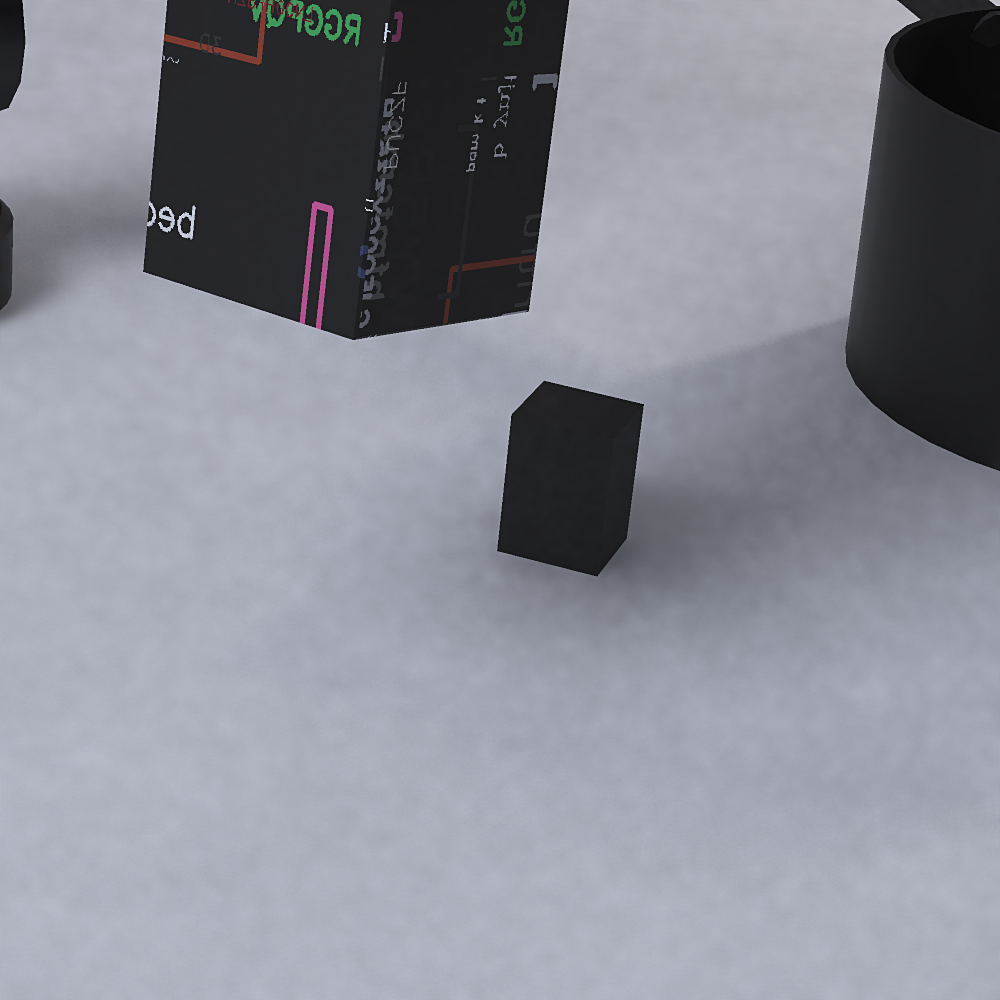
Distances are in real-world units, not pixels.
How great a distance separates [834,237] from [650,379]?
183 millimetres

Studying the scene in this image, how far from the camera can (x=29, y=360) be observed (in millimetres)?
969

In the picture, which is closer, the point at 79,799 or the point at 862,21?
the point at 79,799

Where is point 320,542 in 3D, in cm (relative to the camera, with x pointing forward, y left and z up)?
(86.7, 5.5, -1.3)

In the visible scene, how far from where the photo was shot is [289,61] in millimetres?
659

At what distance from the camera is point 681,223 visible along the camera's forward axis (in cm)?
115.1

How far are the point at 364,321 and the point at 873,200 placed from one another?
14.96 inches

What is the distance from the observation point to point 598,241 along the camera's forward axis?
1.12 metres

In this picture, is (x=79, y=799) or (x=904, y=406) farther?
(x=904, y=406)

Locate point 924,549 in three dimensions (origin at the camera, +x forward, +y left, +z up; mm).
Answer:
(902, -136, -16)

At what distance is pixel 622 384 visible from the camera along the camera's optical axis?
1.00m

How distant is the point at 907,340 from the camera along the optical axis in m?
0.98

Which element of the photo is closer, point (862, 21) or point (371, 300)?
point (371, 300)

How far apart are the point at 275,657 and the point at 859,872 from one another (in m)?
0.18

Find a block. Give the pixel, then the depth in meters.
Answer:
(569, 477), 0.854 meters

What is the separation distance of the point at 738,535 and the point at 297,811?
0.732 feet

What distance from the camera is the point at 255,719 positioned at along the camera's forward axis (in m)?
0.77

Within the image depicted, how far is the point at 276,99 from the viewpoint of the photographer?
26.12 inches
